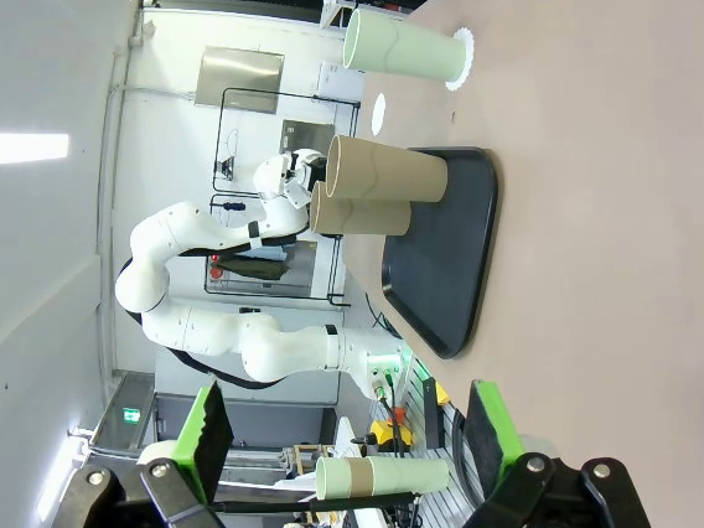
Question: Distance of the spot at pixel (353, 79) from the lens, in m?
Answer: ~4.05 m

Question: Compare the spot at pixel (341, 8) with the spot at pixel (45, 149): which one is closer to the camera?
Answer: the spot at pixel (45, 149)

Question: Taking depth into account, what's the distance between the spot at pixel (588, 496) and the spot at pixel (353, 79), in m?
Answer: ~4.36 m

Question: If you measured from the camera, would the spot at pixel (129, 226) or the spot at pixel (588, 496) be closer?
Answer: the spot at pixel (588, 496)

